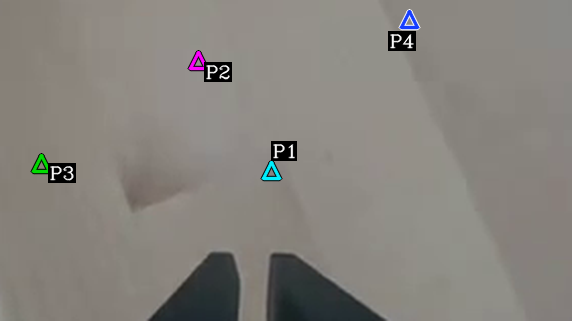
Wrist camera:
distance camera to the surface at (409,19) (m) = 0.209
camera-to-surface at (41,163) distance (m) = 0.198
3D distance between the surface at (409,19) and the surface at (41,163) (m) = 0.121
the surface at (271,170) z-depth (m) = 0.197
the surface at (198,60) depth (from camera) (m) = 0.206
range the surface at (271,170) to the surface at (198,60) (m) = 0.042
